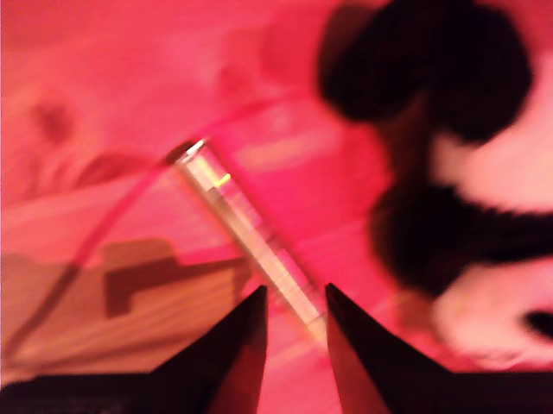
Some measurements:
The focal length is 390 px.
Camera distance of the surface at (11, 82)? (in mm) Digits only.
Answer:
124
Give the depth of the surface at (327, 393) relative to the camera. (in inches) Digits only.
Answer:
7.3
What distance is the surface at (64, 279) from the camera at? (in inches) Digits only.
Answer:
5.4
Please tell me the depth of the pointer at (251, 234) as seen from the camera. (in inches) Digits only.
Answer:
6.3
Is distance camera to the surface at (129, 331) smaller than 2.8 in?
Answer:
no
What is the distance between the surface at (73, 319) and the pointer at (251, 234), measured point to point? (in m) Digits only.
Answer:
0.072
